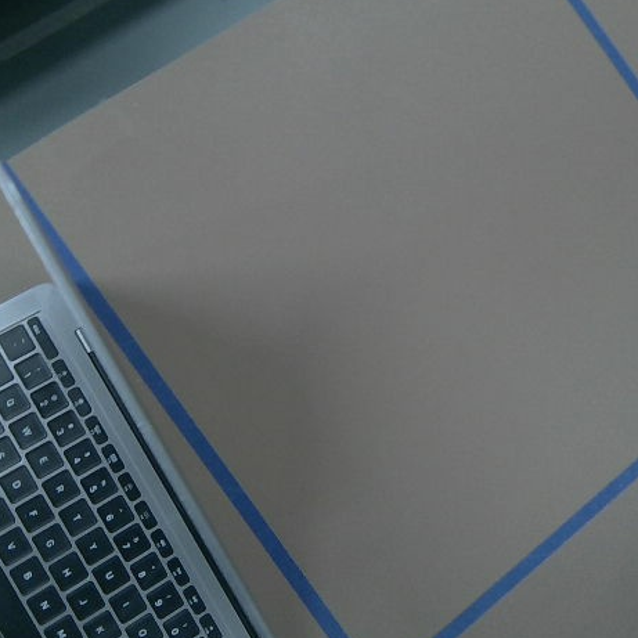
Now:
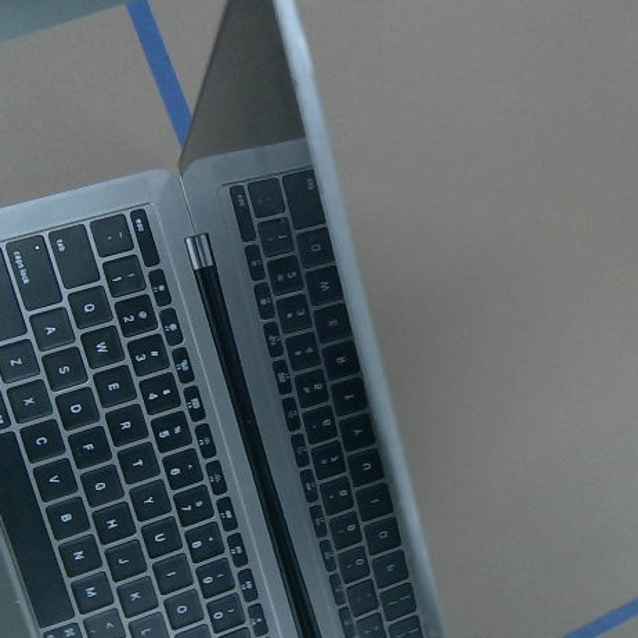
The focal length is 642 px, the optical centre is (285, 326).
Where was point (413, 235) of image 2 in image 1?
[265, 284]
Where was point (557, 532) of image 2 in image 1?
[460, 500]
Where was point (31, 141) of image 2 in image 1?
out of view
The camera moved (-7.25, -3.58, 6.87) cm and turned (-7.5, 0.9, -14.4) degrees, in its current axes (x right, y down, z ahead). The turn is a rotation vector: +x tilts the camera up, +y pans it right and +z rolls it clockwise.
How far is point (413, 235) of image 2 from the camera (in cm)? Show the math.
Same point in image 1: (265, 284)
Lens distortion: small
With the camera's turn undone = (265, 284) rotated by (7.5, -0.9, 14.4) degrees = (276, 194)
Parallax in x = 276 - 413 = -137 px
Pixels from centre = 276 - 285 = -9 px
Depth = (focal length · move right - pixels from centre · move ahead) / parallax = (642 · (-7.25) - (-9) · 6.87) / (-137) = (-4654.5 - (-61.83)) / (-137) = -4592.67 / (-137) = 33.5 cm
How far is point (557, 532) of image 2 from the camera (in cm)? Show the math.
Same point in image 1: (460, 500)
Lens distortion: small
With the camera's turn undone = (460, 500) rotated by (7.5, -0.9, 14.4) degrees = (407, 448)
Parallax in x = 407 - 557 = -150 px
Pixels from centre = 407 - 285 = 122 px
Depth = (focal length · move right - pixels from centre · move ahead) / parallax = (642 · (-7.25) - 122 · 6.87) / (-150) = (-4654.5 - 838.14) / (-150) = -5492.64 / (-150) = 36.6 cm
